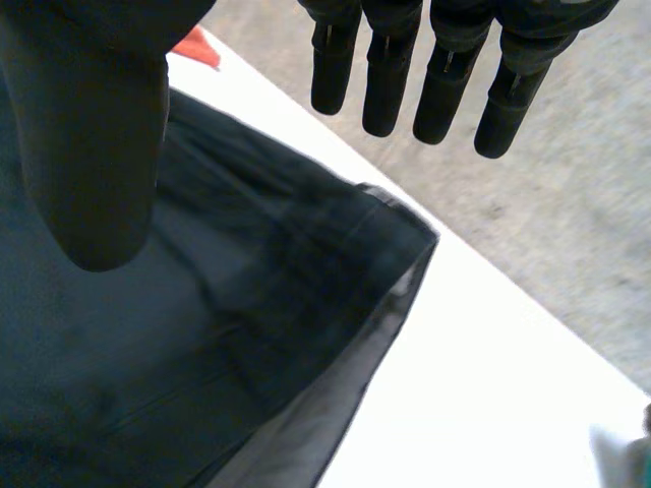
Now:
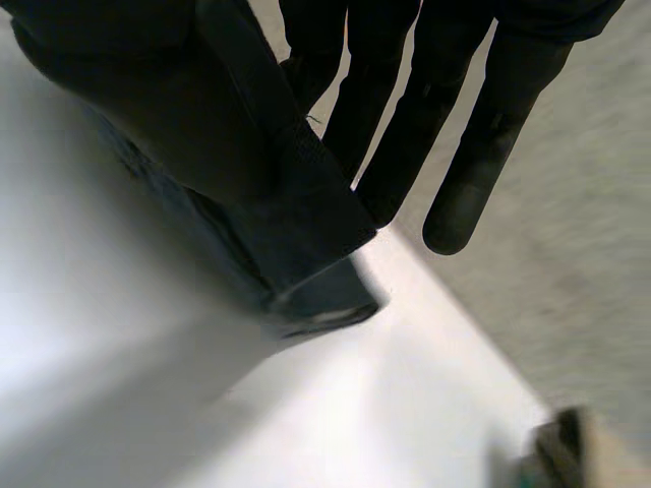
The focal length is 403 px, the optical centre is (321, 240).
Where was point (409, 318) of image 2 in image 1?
[476, 308]
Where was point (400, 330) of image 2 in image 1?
[470, 321]
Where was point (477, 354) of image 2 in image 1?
[553, 338]
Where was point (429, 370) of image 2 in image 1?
[510, 359]
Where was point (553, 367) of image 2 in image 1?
[640, 342]
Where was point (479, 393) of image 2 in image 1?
[566, 379]
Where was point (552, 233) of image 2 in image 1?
[613, 198]
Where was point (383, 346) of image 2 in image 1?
[458, 338]
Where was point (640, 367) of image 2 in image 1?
out of view
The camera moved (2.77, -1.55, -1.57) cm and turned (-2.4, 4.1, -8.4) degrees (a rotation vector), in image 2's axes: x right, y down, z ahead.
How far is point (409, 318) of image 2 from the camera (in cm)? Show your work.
In image 1: (476, 308)
Lens distortion: small
Without the rotation = (476, 308) rotated by (2.4, -4.1, 8.4) degrees = (433, 309)
Disparity in x = 433 - 409 = 24 px
Pixels from centre = 433 - 321 = 112 px
Depth = (focal length × move right - pixels from centre × move ahead) / disparity = (403 × 2.77 - 112 × (-1.57)) / 24 = (1116.31 - (-175.84)) / 24 = 1292.15 / 24 = 53.8 cm
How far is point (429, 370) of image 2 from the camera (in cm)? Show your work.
In image 1: (510, 359)
Lens distortion: small
Without the rotation = (510, 359) rotated by (2.4, -4.1, 8.4) degrees = (457, 361)
Disparity in x = 457 - 429 = 28 px
Pixels from centre = 457 - 321 = 136 px
Depth = (focal length × move right - pixels from centre × move ahead) / disparity = (403 × 2.77 - 136 × (-1.57)) / 28 = (1116.31 - (-213.52)) / 28 = 1329.83 / 28 = 47.5 cm
